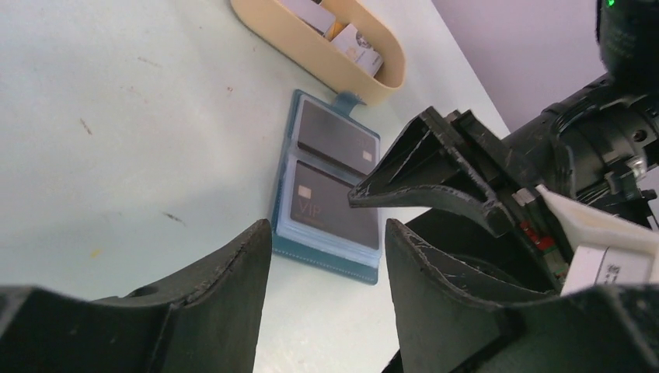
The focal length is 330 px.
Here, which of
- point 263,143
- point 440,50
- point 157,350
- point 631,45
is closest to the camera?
point 157,350

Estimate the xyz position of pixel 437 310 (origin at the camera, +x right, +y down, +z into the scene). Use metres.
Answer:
(0.024, 0.028, 0.075)

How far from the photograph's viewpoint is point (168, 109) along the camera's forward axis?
226 mm

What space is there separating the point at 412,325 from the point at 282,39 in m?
0.273

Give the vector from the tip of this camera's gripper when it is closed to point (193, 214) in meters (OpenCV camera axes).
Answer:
(-0.085, -0.001, 0.060)

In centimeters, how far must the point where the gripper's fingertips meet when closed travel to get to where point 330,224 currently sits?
10.6

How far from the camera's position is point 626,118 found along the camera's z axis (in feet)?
0.543

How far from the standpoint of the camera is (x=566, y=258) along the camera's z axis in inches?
6.29

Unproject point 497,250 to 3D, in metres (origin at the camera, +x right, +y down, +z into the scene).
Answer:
(0.105, 0.040, 0.210)

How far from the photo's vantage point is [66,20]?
20.7cm

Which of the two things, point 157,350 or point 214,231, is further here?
point 214,231

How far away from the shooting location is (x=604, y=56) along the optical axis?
0.151 meters

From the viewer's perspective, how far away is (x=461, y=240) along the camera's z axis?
8.97 inches

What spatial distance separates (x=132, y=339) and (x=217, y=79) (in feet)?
0.797

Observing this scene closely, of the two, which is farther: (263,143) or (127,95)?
(263,143)

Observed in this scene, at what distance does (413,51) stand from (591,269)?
0.435m

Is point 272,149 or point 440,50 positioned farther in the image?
point 440,50

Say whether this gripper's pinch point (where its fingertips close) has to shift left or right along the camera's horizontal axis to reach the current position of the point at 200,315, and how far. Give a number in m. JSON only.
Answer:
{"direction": "left", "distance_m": 0.025}

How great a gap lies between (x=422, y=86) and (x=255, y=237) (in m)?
0.415

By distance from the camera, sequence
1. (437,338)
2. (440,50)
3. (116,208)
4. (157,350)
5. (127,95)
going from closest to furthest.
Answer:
(157,350)
(437,338)
(116,208)
(127,95)
(440,50)

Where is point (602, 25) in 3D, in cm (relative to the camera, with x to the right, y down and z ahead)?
(11.5, -6.9, 14.1)

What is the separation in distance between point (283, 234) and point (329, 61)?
0.553 ft

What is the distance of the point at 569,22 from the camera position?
568mm

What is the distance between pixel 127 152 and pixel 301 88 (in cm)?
16.6

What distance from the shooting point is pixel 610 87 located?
0.554 ft

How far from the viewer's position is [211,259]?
3.87 inches

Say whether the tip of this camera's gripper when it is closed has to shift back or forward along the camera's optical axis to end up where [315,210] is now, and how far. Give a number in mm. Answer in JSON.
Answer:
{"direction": "forward", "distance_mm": 102}
